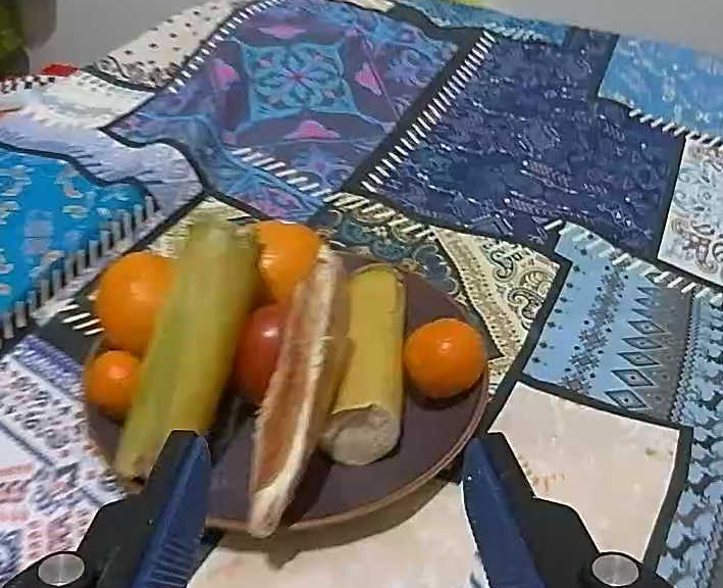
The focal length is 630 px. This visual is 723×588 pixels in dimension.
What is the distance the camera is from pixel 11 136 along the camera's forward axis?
17.81 inches

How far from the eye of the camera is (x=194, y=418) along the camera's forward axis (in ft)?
0.790

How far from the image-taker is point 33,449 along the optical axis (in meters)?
0.267

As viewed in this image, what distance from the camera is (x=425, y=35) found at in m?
0.562

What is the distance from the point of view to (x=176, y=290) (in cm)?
25.2

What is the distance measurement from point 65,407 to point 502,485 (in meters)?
0.255

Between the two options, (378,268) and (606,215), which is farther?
(606,215)

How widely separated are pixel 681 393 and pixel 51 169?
1.388ft

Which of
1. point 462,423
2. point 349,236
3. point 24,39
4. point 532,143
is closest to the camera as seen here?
point 462,423

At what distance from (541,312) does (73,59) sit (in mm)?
1575

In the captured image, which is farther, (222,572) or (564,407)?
(564,407)

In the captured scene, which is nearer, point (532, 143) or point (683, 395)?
point (683, 395)

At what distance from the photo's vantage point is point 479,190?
43.2cm

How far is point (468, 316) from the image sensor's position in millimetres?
325

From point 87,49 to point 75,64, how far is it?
62 millimetres

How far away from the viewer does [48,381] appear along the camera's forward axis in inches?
11.89

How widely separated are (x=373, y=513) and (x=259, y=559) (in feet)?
0.168

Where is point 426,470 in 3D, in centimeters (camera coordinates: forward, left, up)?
(24.4, -2.6, -7.0)

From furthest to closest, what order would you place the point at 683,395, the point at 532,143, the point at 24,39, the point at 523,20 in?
the point at 24,39 > the point at 523,20 > the point at 532,143 > the point at 683,395

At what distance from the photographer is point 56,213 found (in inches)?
15.01

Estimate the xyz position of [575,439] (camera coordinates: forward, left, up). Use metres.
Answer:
(0.280, -0.101, -0.068)

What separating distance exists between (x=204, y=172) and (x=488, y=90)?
0.834ft

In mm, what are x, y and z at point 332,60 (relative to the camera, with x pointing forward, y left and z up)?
(519, 23, 201)
